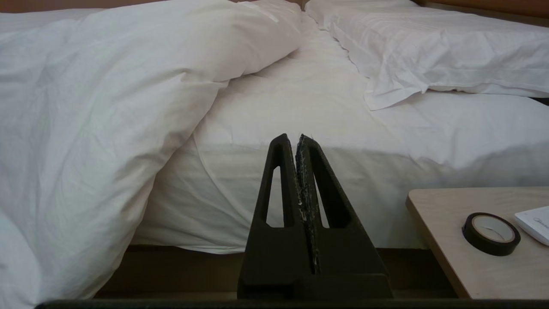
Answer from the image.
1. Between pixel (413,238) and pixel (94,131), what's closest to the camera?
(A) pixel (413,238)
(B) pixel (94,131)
B
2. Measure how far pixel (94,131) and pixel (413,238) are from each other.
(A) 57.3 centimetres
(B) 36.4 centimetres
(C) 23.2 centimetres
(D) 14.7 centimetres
A
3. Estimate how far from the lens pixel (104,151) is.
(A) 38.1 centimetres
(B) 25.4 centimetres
A
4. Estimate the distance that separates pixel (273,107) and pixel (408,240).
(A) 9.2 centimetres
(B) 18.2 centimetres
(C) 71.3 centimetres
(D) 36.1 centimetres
D
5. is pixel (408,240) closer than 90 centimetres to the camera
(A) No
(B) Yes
B
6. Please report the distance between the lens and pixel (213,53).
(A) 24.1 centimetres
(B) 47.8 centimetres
B
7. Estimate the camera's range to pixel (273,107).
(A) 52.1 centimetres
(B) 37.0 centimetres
A
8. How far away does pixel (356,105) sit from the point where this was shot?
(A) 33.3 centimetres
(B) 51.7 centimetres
B
